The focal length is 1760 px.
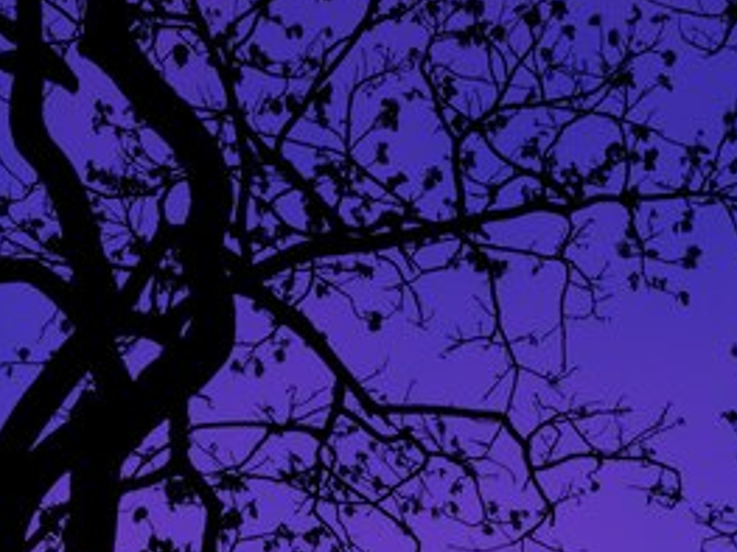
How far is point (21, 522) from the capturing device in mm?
8243

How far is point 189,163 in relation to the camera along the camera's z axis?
29.7 feet

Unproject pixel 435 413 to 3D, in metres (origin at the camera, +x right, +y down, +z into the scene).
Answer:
(0.41, 0.85, 10.95)

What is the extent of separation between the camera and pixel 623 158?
1111 cm

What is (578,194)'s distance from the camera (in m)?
11.0

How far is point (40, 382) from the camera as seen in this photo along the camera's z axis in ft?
28.3

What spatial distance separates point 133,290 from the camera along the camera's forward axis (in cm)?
939

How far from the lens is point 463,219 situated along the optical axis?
10782 millimetres

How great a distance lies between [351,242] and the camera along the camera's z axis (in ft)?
34.5

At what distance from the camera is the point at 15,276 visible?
9.13m
